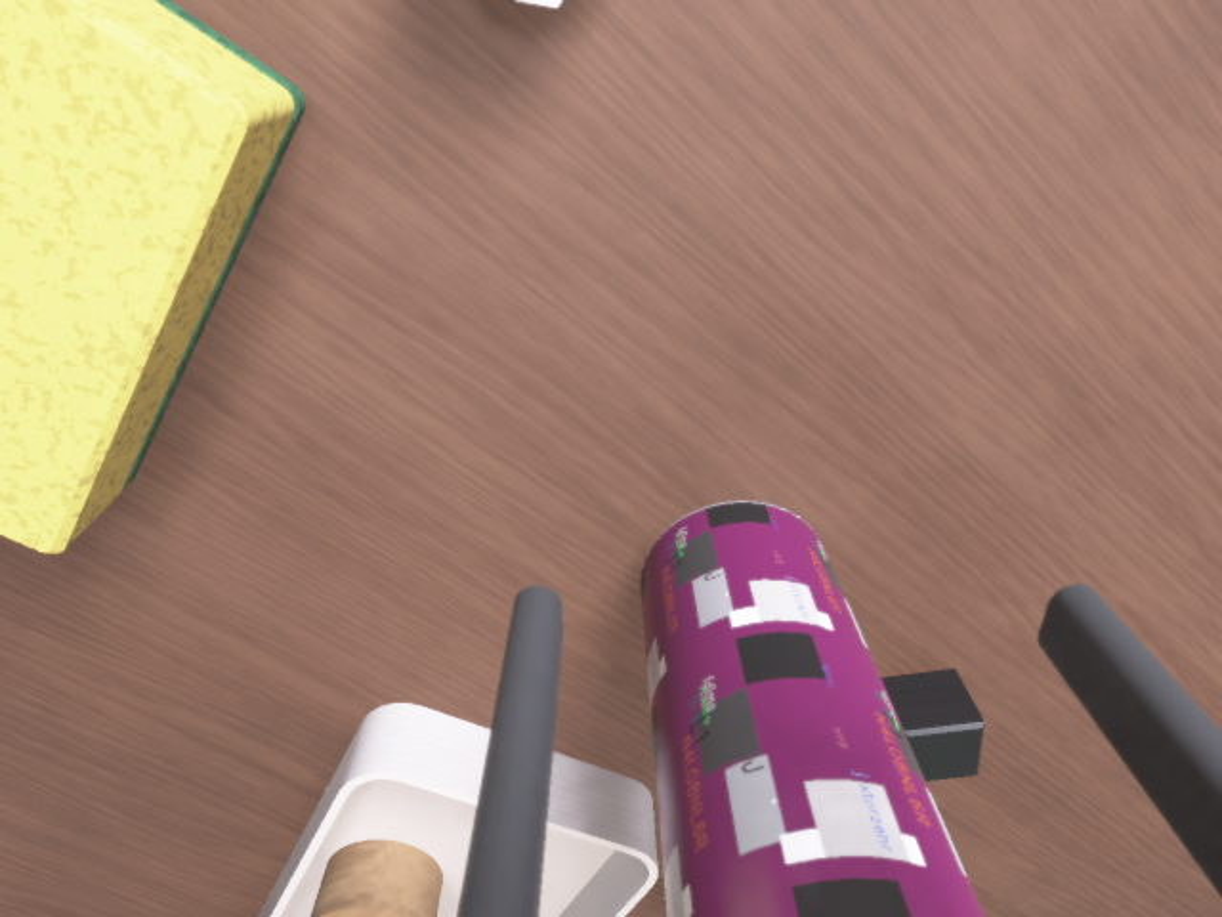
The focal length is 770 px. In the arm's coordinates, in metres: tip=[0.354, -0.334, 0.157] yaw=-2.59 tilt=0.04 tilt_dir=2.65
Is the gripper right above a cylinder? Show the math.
Cylinder: at (379, 881)
Spot straight below the gripper: (705, 340)
Offset right in the picture ≈ -0.103 m
Offset up in the picture ≈ -0.187 m
Picture right, in the arm's axes = (cos(yaw), sin(yaw)) = (cos(-2.59), sin(-2.59)) = (-0.852, -0.524)
Picture up, in the arm's axes = (-sin(yaw), cos(yaw)) = (0.524, -0.852)
Move = offset right · picture right + offset up · picture up = -0.103 · (-0.852, -0.524) + (-0.187) · (0.524, -0.852) = (-0.010, 0.213) m
Target = tip + move = (0.354, -0.334) + (-0.010, 0.213) = (0.344, -0.121) m
Distance to move = √((-0.010)² + 0.213²) = 0.213 m
Lined up (within 0.02 m)? 0.213 ≥ 0.02, so no
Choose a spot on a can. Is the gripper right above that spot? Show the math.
Can: at (779, 736)
Spot straight below the gripper: (705, 340)
Offset right in the picture ≈ 0.006 m
Offset up in the picture ≈ -0.044 m
Picture right, in the arm's axes = (cos(yaw), sin(yaw)) = (cos(-2.59), sin(-2.59)) = (-0.852, -0.524)
Picture up, in the arm's axes = (-sin(yaw), cos(yaw)) = (0.524, -0.852)
Move = offset right · picture right + offset up · picture up = 0.006 · (-0.852, -0.524) + (-0.044) · (0.524, -0.852) = (-0.028, 0.034) m
Target = tip + move = (0.354, -0.334) + (-0.028, 0.034) = (0.326, -0.300) m
Distance to move = √((-0.028)² + 0.034²) = 0.044 m
Lined up (within 0.02 m)? 0.044 ≥ 0.02, so no
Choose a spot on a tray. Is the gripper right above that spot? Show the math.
Tray: at (447, 824)
Spot straight below the gripper: (705, 340)
Offset right in the picture ≈ -0.081 m
Offset up in the picture ≈ -0.178 m
Picture right, in the arm's axes = (cos(yaw), sin(yaw)) = (cos(-2.59), sin(-2.59)) = (-0.852, -0.524)
Picture up, in the arm's axes = (-sin(yaw), cos(yaw)) = (0.524, -0.852)
Move = offset right · picture right + offset up · picture up = -0.081 · (-0.852, -0.524) + (-0.178) · (0.524, -0.852) = (-0.024, 0.194) m
Target = tip + move = (0.354, -0.334) + (-0.024, 0.194) = (0.330, -0.140) m
Distance to move = √((-0.024)² + 0.194²) = 0.195 m
Lined up (within 0.02 m)? 0.195 ≥ 0.02, so no
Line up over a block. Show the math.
Block: at (938, 723)
Spot straight below the gripper: (705, 340)
Offset right in the picture ≈ 0.072 m
Offset up in the picture ≈ -0.111 m
Picture right, in the arm's axes = (cos(yaw), sin(yaw)) = (cos(-2.59), sin(-2.59)) = (-0.852, -0.524)
Picture up, in the arm's axes = (-sin(yaw), cos(yaw)) = (0.524, -0.852)
Move = offset right · picture right + offset up · picture up = 0.072 · (-0.852, -0.524) + (-0.111) · (0.524, -0.852) = (-0.120, 0.057) m
Target = tip + move = (0.354, -0.334) + (-0.120, 0.057) = (0.234, -0.277) m
Distance to move = √((-0.120)² + 0.057²) = 0.133 m
Already lined up (within 0.02 m)? 0.133 ≥ 0.02, so no
